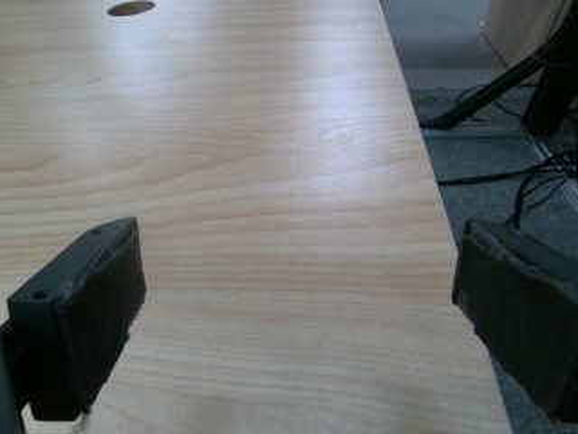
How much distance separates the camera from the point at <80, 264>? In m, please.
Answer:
Approximately 0.072 m.
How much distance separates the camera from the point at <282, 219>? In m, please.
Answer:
Approximately 0.174 m.
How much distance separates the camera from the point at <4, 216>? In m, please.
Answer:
Approximately 0.180 m.
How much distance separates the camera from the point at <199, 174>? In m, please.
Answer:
Approximately 0.198 m.
